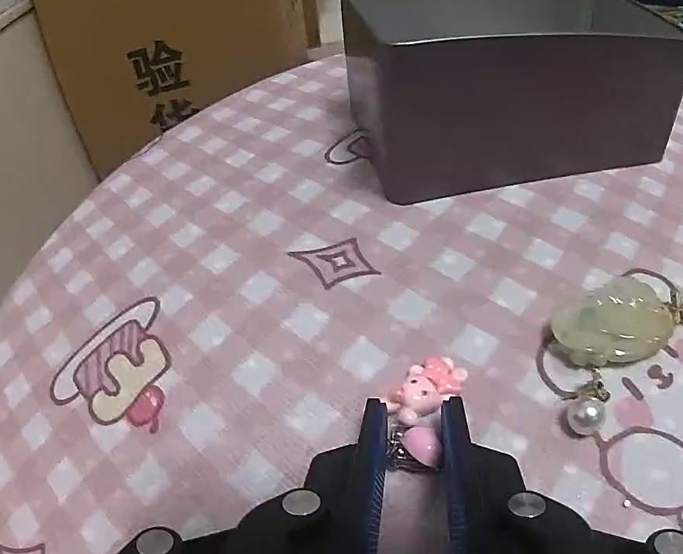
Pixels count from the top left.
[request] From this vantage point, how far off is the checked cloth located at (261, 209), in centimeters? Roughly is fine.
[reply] 20 cm
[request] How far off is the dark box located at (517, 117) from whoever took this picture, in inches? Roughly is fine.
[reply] 7 in
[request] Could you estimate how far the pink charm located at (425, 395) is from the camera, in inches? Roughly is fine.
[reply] 5 in
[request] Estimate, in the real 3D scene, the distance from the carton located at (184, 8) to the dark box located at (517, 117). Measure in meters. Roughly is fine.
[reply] 0.72 m
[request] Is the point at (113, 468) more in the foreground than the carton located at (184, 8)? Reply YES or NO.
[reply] YES
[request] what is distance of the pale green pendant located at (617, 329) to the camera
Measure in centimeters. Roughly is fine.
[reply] 13 cm
